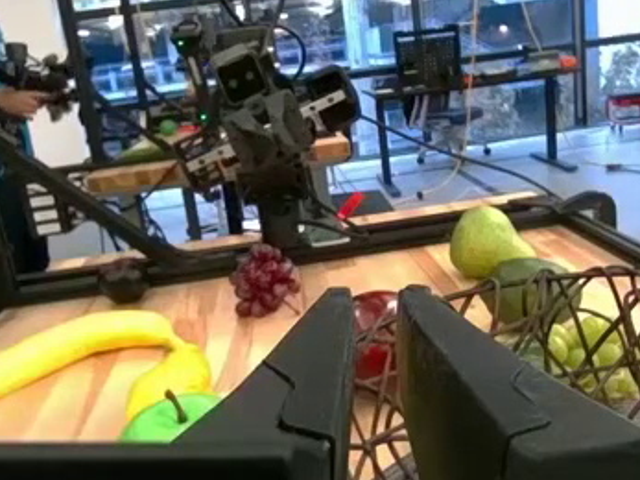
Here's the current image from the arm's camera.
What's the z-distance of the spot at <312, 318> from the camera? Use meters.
0.09 meters
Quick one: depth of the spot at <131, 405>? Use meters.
0.42 meters
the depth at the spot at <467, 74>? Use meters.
4.27 meters
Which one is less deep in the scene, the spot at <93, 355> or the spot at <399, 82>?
the spot at <93, 355>
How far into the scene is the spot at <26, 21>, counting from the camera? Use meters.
3.11 meters
